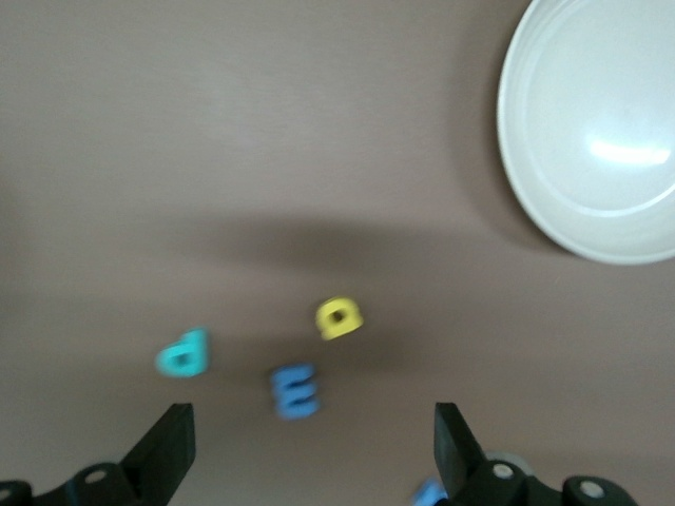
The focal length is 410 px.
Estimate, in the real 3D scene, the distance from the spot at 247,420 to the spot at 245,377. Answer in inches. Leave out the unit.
1.3
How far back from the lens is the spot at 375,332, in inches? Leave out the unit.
11.3
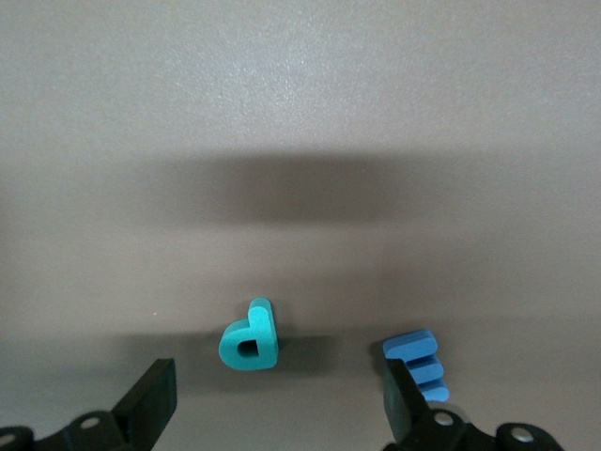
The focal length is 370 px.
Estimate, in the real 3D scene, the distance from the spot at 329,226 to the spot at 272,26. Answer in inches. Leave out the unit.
3.2
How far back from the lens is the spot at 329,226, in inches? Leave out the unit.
6.1
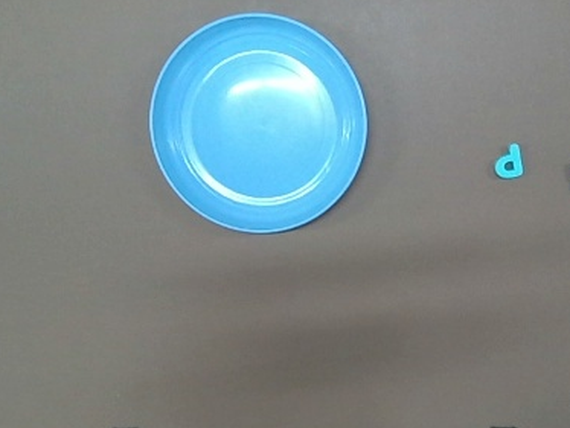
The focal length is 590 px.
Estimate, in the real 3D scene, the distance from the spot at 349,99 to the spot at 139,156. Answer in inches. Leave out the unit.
8.2
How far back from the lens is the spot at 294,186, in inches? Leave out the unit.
22.3
